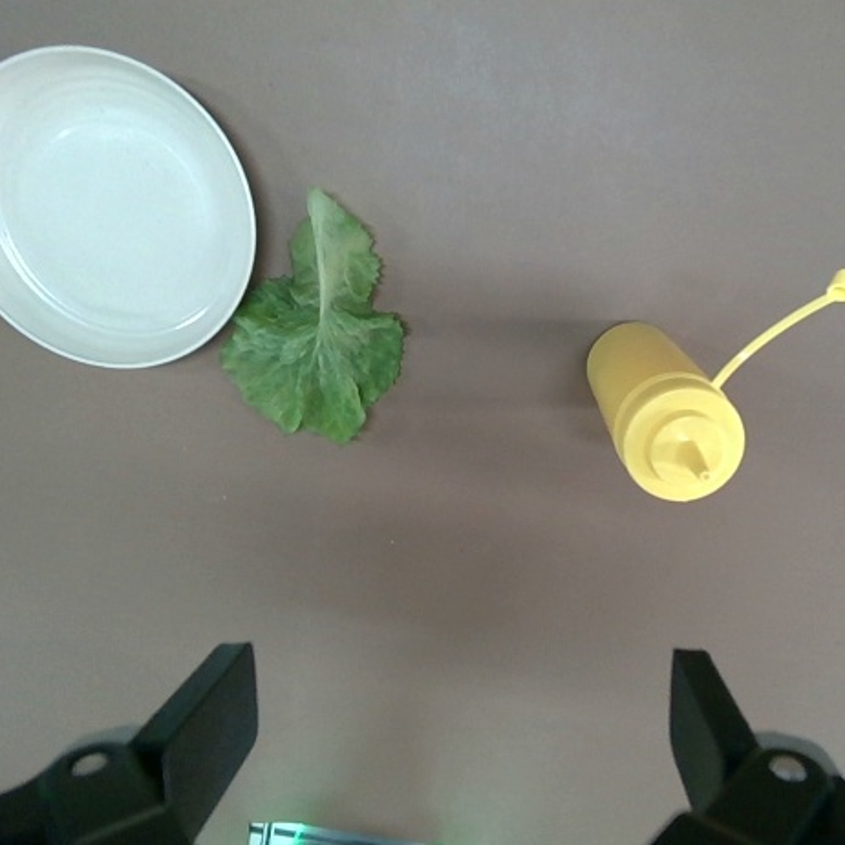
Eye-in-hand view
* **forward gripper travel left to the yellow squeeze bottle (m):** 0.19
* **gripper line-up move for the lettuce leaf (m):** 0.13 left; 0.06 up
* **the yellow squeeze bottle in-plane TCP correction (m):** 0.09 right; 0.03 up
* **end effector tip to the cream-white plate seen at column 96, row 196 distance (m):** 0.45
* **camera range to the lettuce leaf (m):** 0.49
